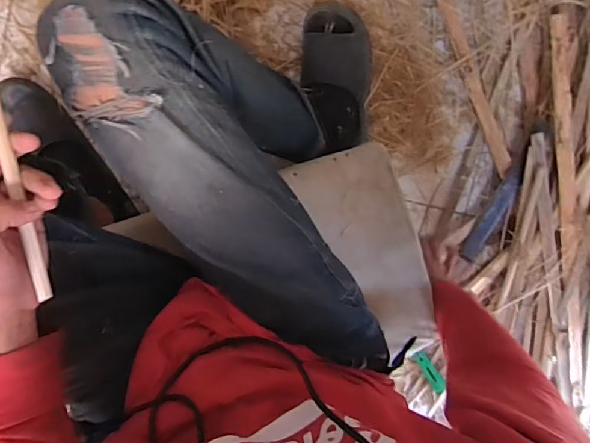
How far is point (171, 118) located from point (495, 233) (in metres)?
0.71

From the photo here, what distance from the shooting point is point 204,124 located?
0.44 metres

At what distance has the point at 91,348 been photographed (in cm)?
49.6

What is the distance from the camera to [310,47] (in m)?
0.80

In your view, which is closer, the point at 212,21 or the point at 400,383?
the point at 212,21

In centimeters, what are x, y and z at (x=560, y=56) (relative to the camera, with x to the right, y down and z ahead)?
(43.9, -27.1, 77.7)

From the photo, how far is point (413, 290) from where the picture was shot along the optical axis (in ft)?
2.37

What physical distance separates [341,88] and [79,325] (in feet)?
1.81

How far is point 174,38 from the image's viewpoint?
17.22 inches

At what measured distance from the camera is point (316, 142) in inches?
28.68

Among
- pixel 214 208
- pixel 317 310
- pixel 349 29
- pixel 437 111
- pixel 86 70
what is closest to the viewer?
pixel 86 70

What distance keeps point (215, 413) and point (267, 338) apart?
0.09 metres

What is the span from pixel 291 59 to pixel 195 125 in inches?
18.90

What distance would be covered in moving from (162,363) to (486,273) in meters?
0.63

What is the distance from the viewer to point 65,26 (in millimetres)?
396

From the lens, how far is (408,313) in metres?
0.72

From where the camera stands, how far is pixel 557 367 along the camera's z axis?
2.912 ft

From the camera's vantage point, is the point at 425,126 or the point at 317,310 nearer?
the point at 317,310

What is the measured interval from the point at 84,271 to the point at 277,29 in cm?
57.8

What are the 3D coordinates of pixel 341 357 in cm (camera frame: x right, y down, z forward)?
(5.2, 15.0, 52.1)

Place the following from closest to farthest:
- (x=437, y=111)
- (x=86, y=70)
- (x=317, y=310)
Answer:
1. (x=86, y=70)
2. (x=317, y=310)
3. (x=437, y=111)

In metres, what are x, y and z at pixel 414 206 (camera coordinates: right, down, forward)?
(0.231, -0.030, 0.908)

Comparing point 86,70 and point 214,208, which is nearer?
point 86,70
